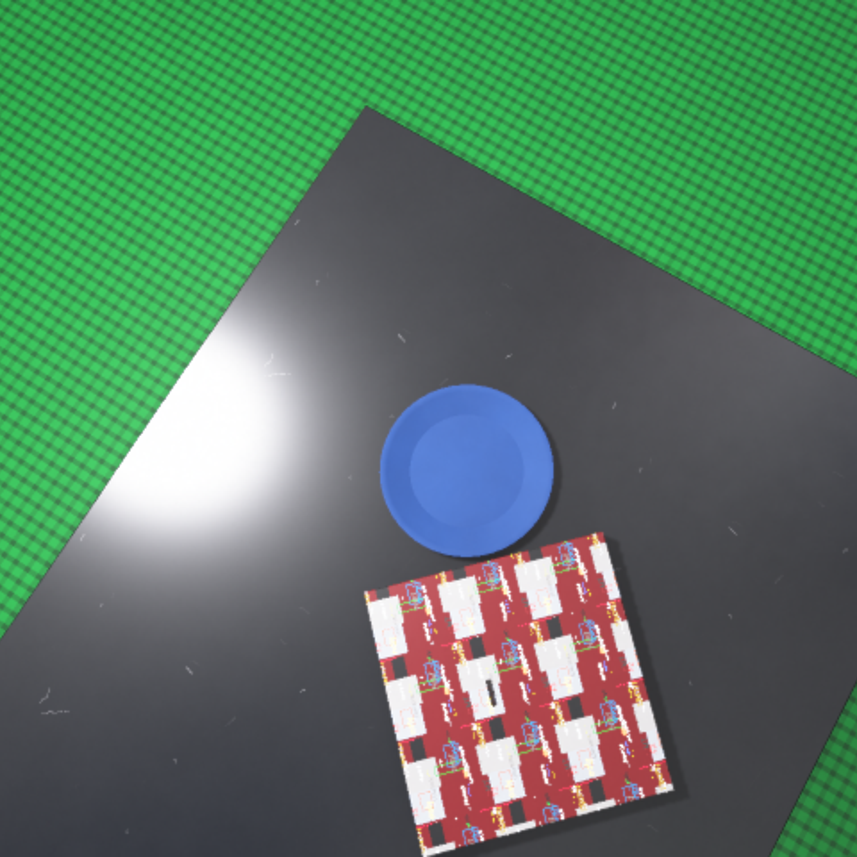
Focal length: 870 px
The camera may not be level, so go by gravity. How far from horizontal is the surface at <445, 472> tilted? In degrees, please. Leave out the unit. 0
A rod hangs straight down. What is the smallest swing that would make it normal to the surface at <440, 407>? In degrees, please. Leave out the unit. 21
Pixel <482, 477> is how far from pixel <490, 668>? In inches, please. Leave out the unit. 6
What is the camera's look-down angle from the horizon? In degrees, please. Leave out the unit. 78
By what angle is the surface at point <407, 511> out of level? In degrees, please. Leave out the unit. 21
